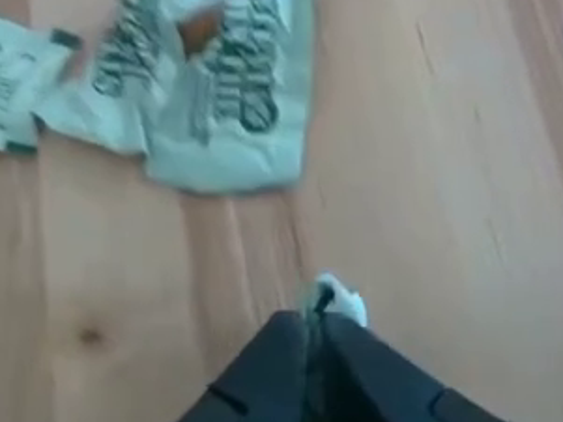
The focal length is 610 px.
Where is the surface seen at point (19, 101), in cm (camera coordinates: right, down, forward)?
(-6.0, -2.5, 13.9)

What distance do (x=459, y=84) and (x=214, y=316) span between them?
7.3cm

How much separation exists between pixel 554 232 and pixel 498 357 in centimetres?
2.8

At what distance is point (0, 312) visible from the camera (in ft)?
0.419

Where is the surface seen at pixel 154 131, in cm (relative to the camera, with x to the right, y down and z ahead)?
(-2.7, -1.7, 13.2)

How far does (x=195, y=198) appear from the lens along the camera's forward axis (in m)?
0.133

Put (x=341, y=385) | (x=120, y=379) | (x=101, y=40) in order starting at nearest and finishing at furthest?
(x=341, y=385), (x=120, y=379), (x=101, y=40)

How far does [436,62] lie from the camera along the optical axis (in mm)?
139

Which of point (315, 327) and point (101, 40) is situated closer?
point (315, 327)

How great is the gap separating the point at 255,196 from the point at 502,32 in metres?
0.067

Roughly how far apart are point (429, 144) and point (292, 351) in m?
0.065

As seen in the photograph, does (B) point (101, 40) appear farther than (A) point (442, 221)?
Yes

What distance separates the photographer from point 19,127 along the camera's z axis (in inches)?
5.45

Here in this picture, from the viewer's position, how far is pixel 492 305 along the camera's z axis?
121mm

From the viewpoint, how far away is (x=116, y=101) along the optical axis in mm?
134

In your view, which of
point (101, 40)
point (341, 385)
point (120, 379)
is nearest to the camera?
point (341, 385)

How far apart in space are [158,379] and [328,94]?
0.236 ft

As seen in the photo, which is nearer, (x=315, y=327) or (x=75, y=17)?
(x=315, y=327)

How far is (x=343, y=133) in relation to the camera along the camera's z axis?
0.135 m

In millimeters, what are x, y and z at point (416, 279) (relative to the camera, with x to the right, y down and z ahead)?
(27, 14, 123)

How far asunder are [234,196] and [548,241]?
0.214 feet

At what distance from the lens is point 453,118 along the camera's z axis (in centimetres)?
13.4

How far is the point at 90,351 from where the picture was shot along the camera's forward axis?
12.4cm
